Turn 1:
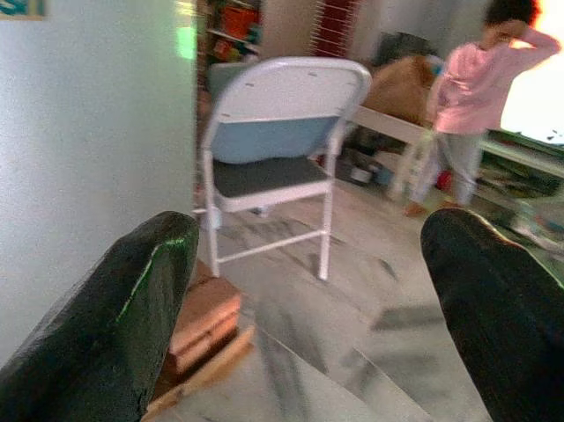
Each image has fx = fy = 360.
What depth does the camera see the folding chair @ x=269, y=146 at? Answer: About 100.9 cm.
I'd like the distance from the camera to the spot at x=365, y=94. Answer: About 94.7 cm.
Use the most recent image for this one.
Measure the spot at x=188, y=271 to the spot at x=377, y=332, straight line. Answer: About 111.0 cm.
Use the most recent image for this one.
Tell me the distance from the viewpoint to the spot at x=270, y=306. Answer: About 111.7 cm.
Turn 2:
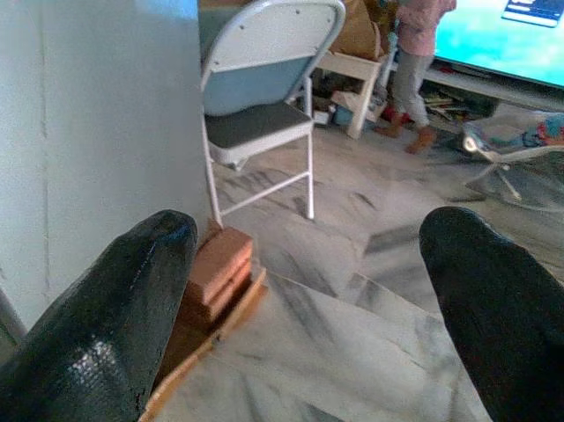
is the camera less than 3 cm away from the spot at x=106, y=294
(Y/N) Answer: N.
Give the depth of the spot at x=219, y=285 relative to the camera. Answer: About 85.6 cm.
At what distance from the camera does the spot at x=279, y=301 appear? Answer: About 102.1 cm.
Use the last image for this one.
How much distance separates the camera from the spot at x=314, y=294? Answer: About 105.5 cm.
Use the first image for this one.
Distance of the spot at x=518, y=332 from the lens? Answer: About 6.4 cm.
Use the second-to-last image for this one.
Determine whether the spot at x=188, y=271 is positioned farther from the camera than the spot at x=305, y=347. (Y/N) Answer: N.
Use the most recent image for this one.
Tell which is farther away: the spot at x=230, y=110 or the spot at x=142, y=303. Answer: The spot at x=230, y=110.
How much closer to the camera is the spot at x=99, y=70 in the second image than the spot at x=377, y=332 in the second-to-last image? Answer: 65.3 cm.
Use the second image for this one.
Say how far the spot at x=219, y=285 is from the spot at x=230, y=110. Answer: About 48.9 cm.
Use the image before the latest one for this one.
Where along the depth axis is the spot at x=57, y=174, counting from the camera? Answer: About 48.5 cm.
